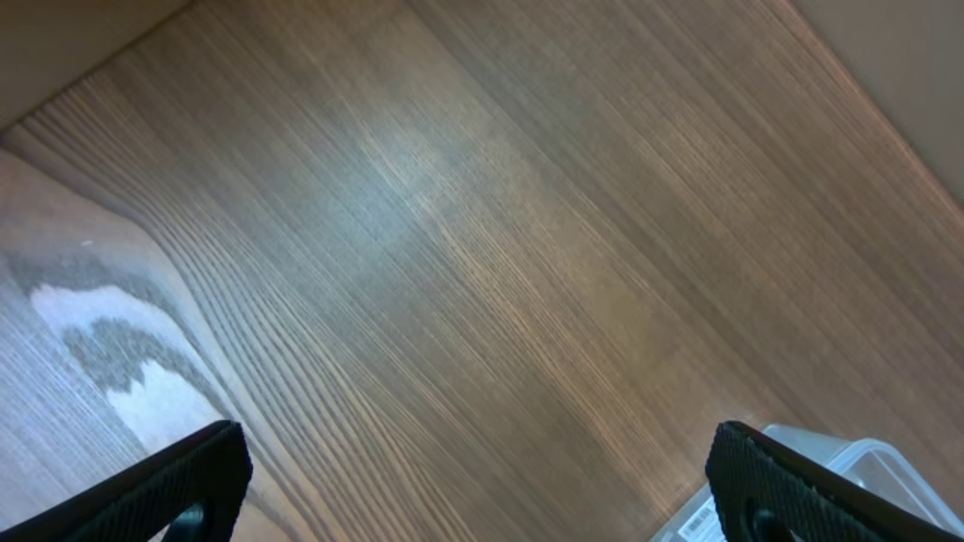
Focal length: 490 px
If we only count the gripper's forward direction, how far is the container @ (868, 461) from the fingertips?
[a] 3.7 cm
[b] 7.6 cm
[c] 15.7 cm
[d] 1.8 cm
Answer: c
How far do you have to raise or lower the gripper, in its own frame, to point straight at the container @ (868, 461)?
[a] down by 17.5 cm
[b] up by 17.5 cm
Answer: a
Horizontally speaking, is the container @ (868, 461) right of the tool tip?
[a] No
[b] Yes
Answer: b
